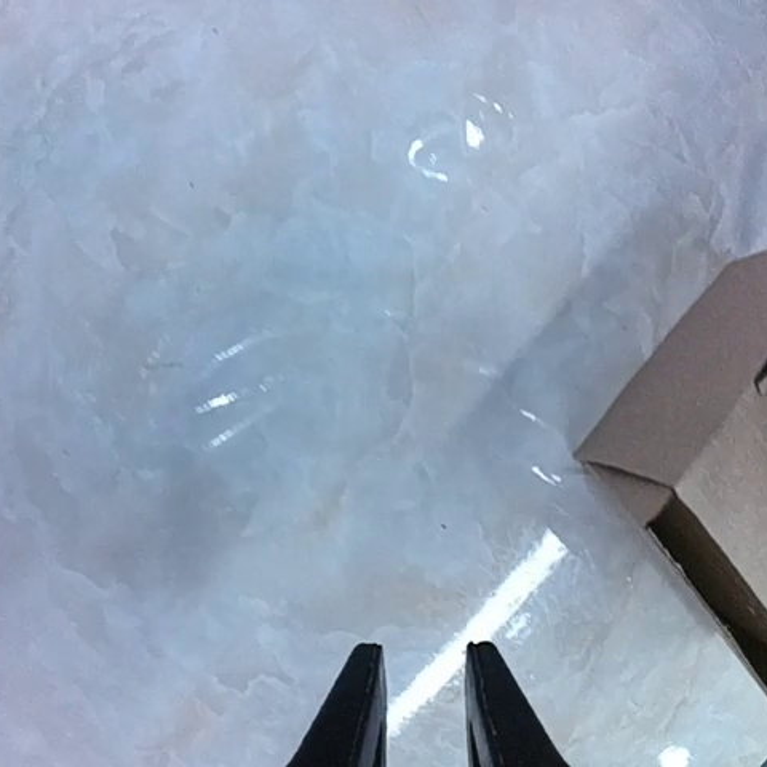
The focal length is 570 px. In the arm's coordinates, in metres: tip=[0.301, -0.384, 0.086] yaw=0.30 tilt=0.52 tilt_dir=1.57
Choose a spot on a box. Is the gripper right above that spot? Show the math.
Box: at (764, 443)
Where the gripper would land: (381, 557)
Gap right in the picture ≈ 0.090 m
Gap up in the picture ≈ 0.034 m
Picture right, in the arm's axes = (cos(yaw), sin(yaw)) = (cos(0.30), sin(0.30)) = (0.955, 0.296)
Picture up, in the arm's axes = (-sin(yaw), cos(yaw)) = (-0.296, 0.955)
Move = gap right × picture right + gap up × picture up = 0.090 × (0.955, 0.296) + 0.034 × (-0.296, 0.955) = (0.076, 0.059) m
Target = tip + move = (0.301, -0.384) + (0.076, 0.059) = (0.377, -0.325) m
Distance to move = √(0.076² + 0.059²) = 0.096 m
Lined up (within 0.02 m)? 0.096 ≥ 0.02, so no
